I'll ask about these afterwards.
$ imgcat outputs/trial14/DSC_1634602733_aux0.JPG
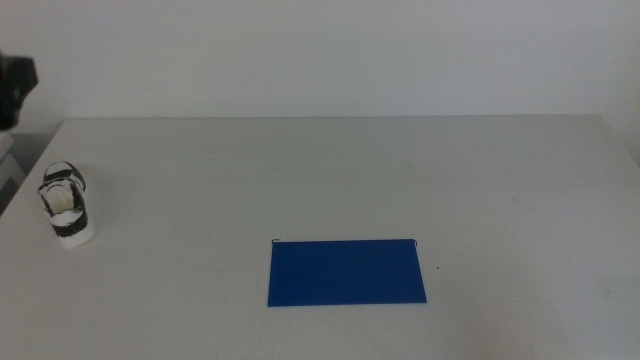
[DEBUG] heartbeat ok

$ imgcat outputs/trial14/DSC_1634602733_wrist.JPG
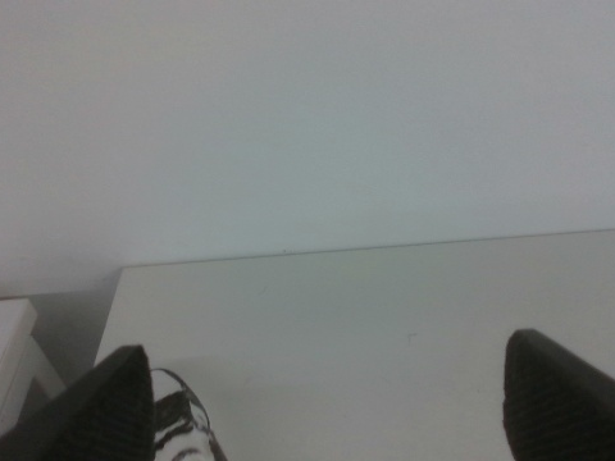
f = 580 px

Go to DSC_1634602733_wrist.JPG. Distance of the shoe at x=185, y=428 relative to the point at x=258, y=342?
15.2 centimetres
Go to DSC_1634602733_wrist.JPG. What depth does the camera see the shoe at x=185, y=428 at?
39.7 centimetres
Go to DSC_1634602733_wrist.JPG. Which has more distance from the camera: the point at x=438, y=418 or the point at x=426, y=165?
the point at x=426, y=165
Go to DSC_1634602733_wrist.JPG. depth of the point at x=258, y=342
54.1 centimetres
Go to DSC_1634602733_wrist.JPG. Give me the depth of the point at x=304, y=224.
59.6 centimetres
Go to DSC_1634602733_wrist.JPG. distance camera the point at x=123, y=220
59.5 centimetres
